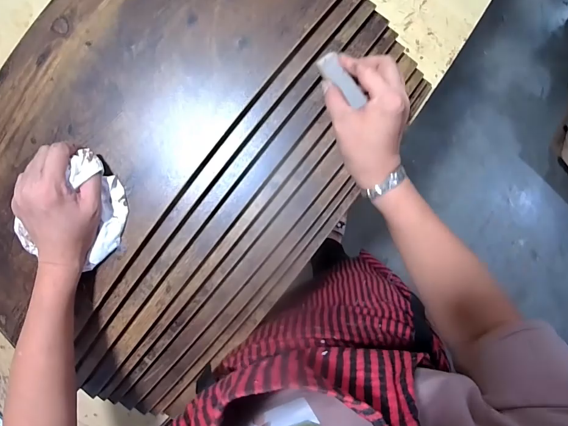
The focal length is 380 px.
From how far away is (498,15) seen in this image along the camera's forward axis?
124.3 cm

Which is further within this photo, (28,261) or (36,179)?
(28,261)

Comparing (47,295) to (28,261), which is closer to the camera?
(47,295)

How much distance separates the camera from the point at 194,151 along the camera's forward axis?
1.141 ft

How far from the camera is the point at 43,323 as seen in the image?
0.938 ft

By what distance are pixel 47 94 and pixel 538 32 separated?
1.815 metres

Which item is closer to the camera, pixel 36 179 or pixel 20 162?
pixel 36 179

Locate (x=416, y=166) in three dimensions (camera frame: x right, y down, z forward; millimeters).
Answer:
(499, -164, 1343)

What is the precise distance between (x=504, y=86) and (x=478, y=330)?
133.4cm

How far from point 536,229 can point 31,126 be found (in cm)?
167.8

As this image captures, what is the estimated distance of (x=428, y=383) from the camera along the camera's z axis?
0.810ft

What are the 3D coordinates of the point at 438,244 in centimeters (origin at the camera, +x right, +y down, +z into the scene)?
(14.5, 3.3, 33.3)

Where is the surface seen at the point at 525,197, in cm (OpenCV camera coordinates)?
(99.0, -2.7, 131.2)

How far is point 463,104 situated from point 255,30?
1211 mm

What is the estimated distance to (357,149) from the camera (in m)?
0.333

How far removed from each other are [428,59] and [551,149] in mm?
1236

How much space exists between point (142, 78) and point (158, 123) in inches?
2.03

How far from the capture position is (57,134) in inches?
13.51

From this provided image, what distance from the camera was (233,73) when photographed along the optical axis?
0.343m

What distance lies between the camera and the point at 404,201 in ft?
1.117

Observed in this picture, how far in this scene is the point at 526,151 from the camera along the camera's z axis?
4.264 feet
